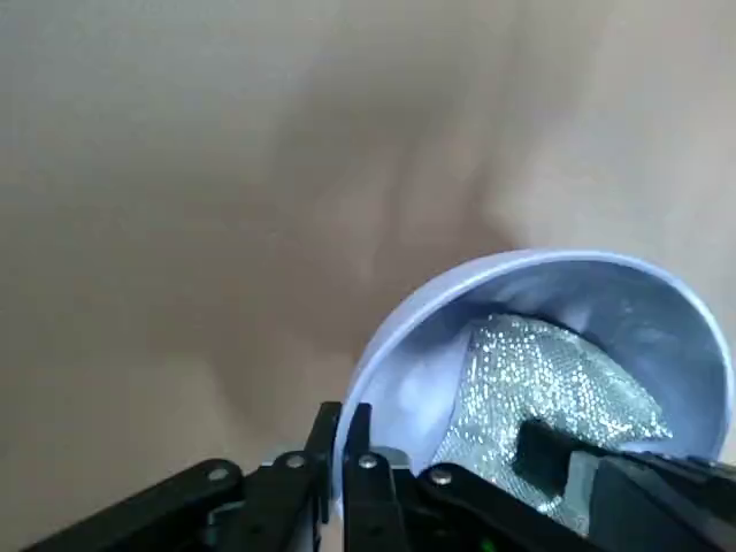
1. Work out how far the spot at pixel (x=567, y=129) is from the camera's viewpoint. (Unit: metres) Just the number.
0.184
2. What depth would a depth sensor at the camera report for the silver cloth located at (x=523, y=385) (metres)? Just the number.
0.183
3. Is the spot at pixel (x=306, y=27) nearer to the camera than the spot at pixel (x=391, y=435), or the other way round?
spot at pixel (x=306, y=27)
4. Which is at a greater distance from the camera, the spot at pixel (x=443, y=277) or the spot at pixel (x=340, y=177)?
spot at pixel (x=340, y=177)
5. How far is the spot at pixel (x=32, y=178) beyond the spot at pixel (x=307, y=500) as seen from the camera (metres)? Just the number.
0.045
